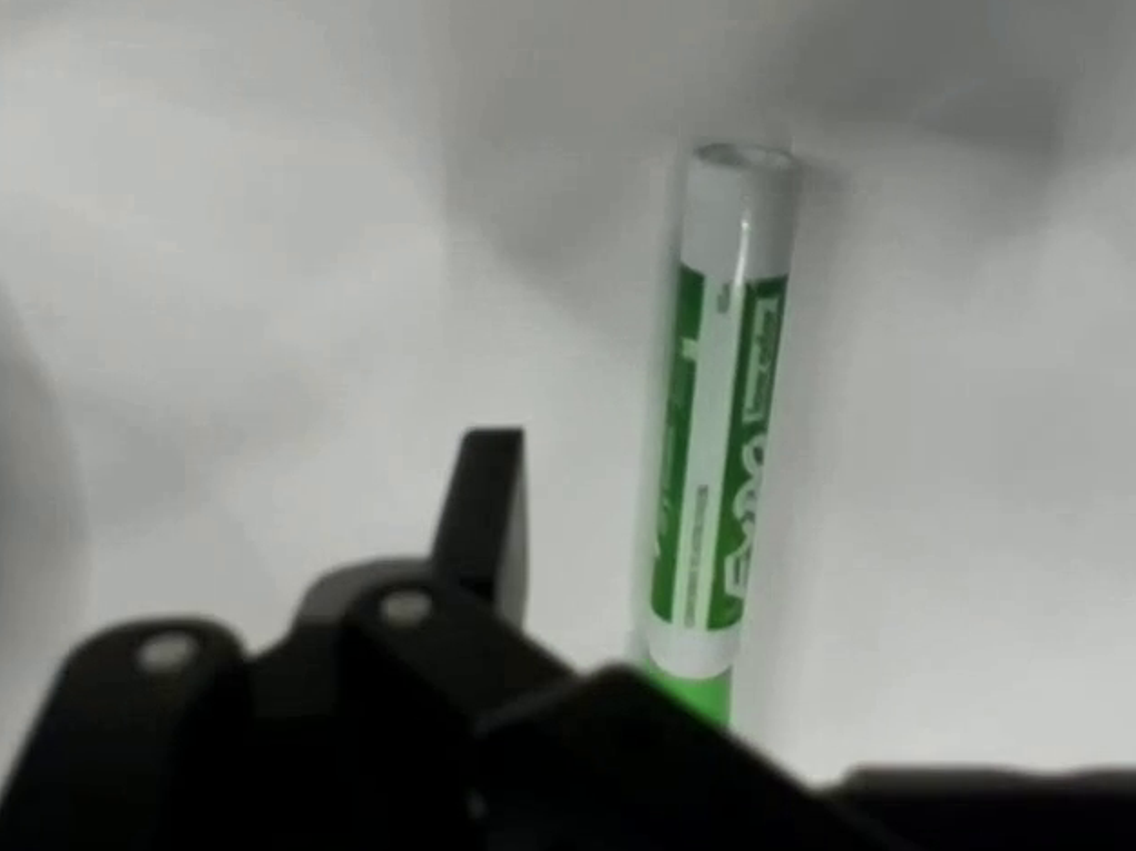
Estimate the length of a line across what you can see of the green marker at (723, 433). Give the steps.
Real span ≈ 1.7 cm
Opposite edges: (664, 427), (766, 438)
Span in the image = sqrt((766 - 664)^2 + (438 - 427)^2) = 103 px
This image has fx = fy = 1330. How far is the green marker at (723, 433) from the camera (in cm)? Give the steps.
Depth = focal length * real span / span in the image = 1330 * 1.7 / 103 = 22.0 cm
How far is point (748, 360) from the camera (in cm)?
21.5
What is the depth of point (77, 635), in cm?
25.5
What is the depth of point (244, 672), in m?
0.109
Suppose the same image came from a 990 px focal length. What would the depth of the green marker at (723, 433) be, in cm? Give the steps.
Depth = focal length * real span / span in the image = 990 * 1.7 / 103 = 16.3 cm
